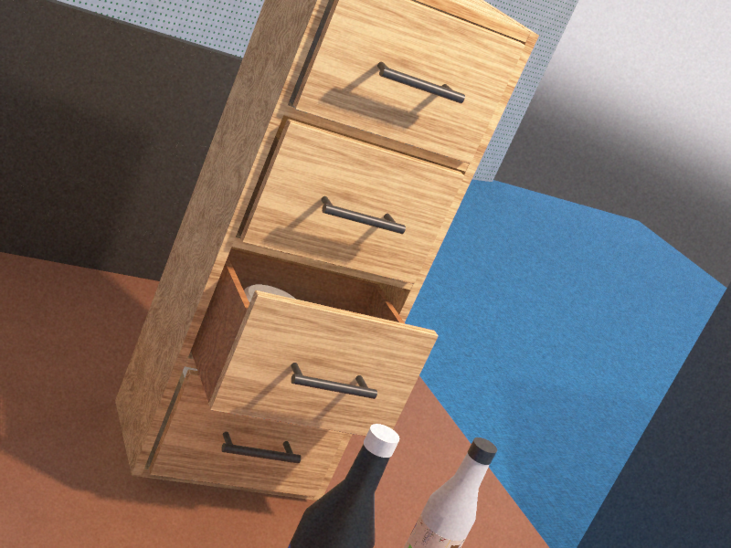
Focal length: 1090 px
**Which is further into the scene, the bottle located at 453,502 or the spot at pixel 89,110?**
Of the bottle located at 453,502 and the spot at pixel 89,110, the more distant from the viewpoint is the spot at pixel 89,110.

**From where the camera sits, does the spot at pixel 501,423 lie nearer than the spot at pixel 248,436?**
no

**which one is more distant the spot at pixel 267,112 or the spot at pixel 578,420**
Comparing the spot at pixel 267,112 with the spot at pixel 578,420, the object at greater depth is the spot at pixel 578,420.

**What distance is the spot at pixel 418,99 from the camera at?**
The z-distance from the camera to the spot at pixel 418,99 is 1.20 meters.

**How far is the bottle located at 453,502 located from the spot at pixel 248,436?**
The Euclidean distance from the bottle located at 453,502 to the spot at pixel 248,436 measures 0.27 meters.

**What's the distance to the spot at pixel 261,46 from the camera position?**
The spot at pixel 261,46 appears at a camera distance of 1.25 meters.

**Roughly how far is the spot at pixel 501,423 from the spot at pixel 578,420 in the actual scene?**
The segment joining the spot at pixel 501,423 and the spot at pixel 578,420 has a length of 0.41 meters.

